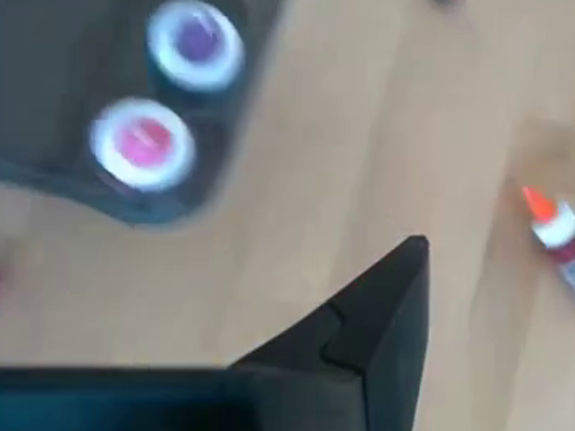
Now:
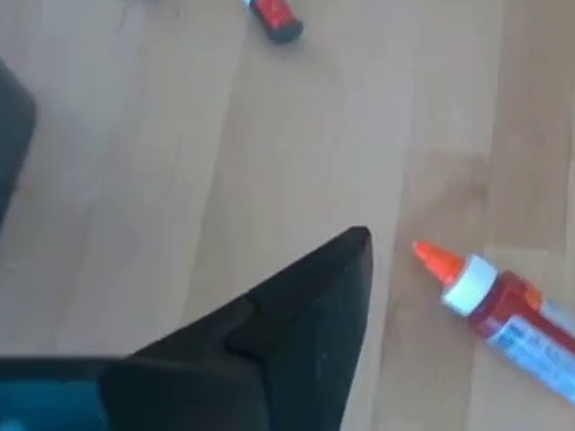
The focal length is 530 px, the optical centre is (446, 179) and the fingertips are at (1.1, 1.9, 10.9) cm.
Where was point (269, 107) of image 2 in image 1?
[428, 56]
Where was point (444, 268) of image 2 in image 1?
[542, 208]
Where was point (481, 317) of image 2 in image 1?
[559, 249]
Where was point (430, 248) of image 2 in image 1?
[532, 192]
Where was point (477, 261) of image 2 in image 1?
[566, 208]
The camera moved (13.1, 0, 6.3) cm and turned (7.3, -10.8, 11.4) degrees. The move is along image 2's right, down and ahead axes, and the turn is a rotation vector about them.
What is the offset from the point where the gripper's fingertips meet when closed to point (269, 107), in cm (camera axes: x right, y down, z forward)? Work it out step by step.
In image 1: (428, 56)
Lens distortion: small
Without the rotation = (428, 56) rotated by (-7.3, 10.8, -11.4) degrees = (510, 121)
Shift in x = 510 - 269 = 241 px
Pixels from centre = 510 - 446 = 64 px
Depth = (focal length * move right - pixels from centre * move ahead) / shift = (530 * 13.1 - 64 * 6.3) / 241 = (6943 - 403.2) / 241 = 6539.8 / 241 = 27.1 cm
Right of the camera = (x - centre x) * depth / focal length = (269 - 446) * 27.1 / 530 = -9.1 cm
Down from the camera = (y - centre y) * depth / focal length = (107 - 179) * 27.1 / 530 = -3.7 cm
From the fingertips = (right, down, depth) - fingertips = (-9.1, -3.7, 27.1) - (1.1, 1.9, 10.9) = (-10.2, -5.6, 16.2) cm
Between the fingers? no
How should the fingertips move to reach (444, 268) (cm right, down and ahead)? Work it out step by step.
In image 1: (542, 208)
Lens distortion: small
Without the rotation = (542, 208) rotated by (-7.3, 10.8, -11.4) degrees = (663, 248)
Shift in x = 663 - 444 = 219 px
Pixels from centre = 663 - 446 = 217 px
Depth = (focal length * move right - pixels from centre * move ahead) / shift = (530 * 13.1 - 217 * 6.3) / 219 = (6943 - 1367.1) / 219 = 5575.9 / 219 = 25.5 cm
Right of the camera = (x - centre x) * depth / focal length = (444 - 446) * 25.5 / 530 = -0.1 cm
Down from the camera = (y - centre y) * depth / focal length = (268 - 179) * 25.5 / 530 = 4.3 cm
From the fingertips = (right, down, depth) - fingertips = (-0.1, 4.3, 25.5) - (1.1, 1.9, 10.9) = (-1.2, 2.4, 14.6) cm
Between the fingers? no
